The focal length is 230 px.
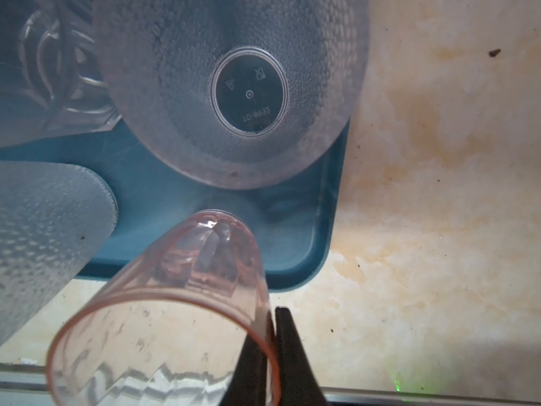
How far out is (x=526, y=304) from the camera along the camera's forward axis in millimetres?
187

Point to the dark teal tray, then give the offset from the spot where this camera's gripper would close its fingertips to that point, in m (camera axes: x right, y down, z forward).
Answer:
[293, 224], offset (0.017, -0.035, 0.070)

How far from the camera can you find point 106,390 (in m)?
0.089

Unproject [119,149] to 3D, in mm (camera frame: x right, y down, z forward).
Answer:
(-100, -33, 149)

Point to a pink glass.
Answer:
(188, 281)

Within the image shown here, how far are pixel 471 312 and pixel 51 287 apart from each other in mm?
286

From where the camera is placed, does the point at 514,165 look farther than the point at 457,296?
No

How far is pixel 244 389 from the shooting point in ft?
0.193

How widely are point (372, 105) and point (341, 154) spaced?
36 millimetres

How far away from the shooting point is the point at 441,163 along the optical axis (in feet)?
0.523

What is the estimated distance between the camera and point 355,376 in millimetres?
206

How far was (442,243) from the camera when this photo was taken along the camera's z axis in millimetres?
174

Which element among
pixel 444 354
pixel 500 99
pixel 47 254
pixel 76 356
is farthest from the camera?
pixel 444 354

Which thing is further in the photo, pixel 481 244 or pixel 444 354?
pixel 444 354

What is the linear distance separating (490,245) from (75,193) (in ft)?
0.936

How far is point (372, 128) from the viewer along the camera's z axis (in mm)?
153

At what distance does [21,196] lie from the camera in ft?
0.331

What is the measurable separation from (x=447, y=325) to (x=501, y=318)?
0.045 meters

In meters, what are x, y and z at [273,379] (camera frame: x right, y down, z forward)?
(0.001, 0.052, 0.073)
